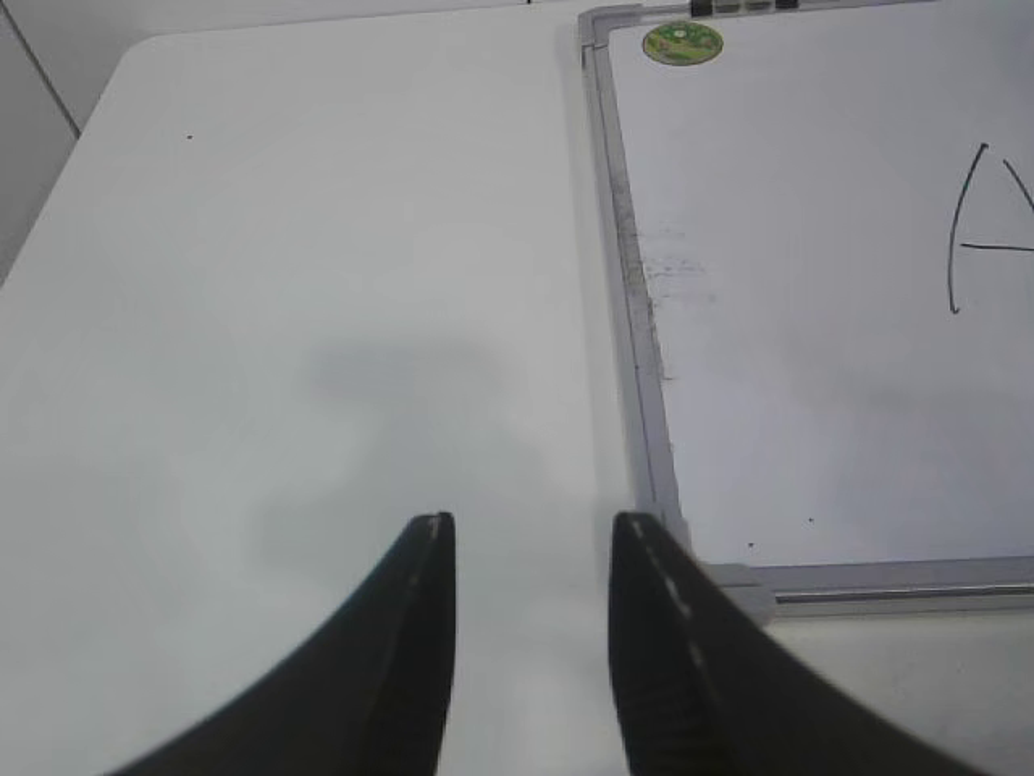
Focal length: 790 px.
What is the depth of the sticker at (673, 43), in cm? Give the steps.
Actual size ~ 5.4 cm
Edges: (643, 43), (722, 43)
Size in pixels = 722 - 643 = 79 px
Distance = focal length * actual size / size in pixels = 790 * 5.4 / 79 = 54.0 cm
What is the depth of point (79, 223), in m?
0.505
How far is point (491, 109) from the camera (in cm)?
54.8
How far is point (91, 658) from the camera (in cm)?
32.5
